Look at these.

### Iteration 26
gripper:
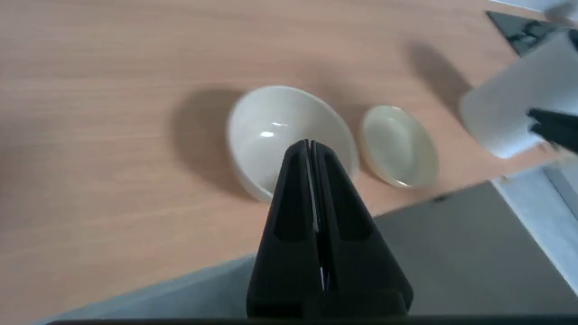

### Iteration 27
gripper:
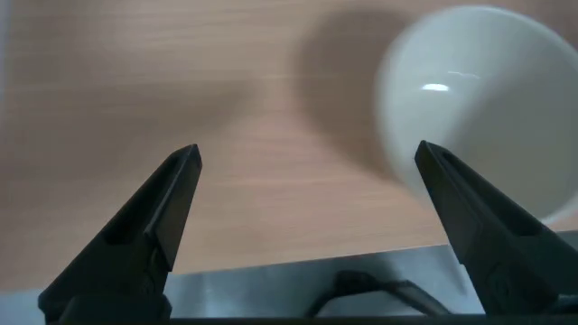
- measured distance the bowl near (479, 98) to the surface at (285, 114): 16.1 centimeters
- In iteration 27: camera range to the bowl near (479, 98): 24.3 centimeters
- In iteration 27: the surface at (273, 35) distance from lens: 26.1 centimeters
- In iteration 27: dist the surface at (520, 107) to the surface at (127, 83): 31.5 centimeters
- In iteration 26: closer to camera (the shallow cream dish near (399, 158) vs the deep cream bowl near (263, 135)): The deep cream bowl
